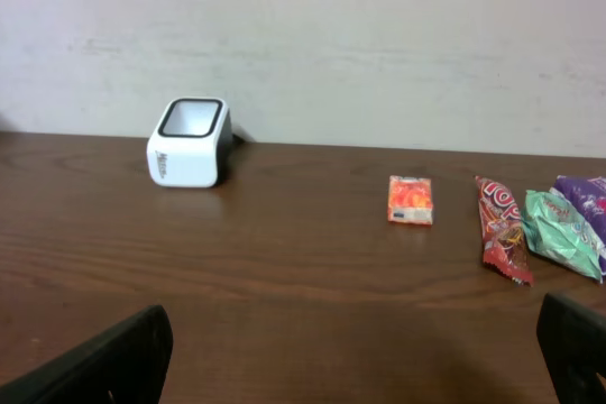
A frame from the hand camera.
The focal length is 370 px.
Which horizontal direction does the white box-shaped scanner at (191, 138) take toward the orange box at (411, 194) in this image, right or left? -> Right.
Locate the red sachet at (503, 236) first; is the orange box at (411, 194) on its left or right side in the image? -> Left.
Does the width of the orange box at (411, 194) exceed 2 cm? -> Yes.
